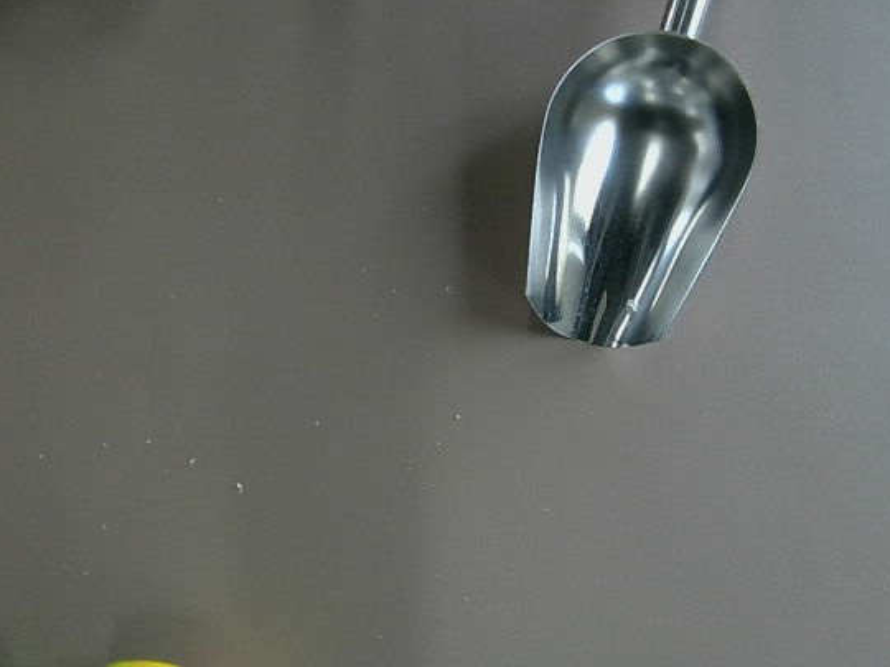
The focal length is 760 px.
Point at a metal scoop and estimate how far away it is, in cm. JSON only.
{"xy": [637, 206], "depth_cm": 36.3}
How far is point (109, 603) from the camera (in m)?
0.373
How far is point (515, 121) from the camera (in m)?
0.390
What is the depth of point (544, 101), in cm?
39.1
